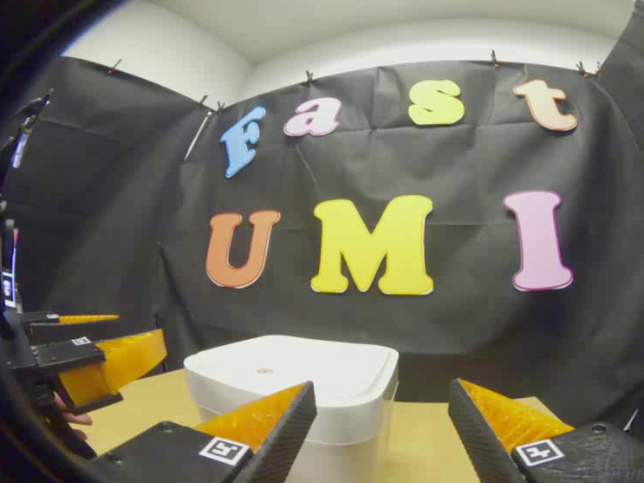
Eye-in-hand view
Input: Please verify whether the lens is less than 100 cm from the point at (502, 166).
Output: Yes.
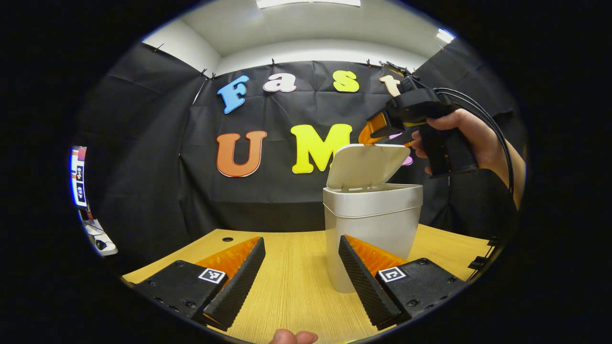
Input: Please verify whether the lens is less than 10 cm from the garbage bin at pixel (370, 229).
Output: No.
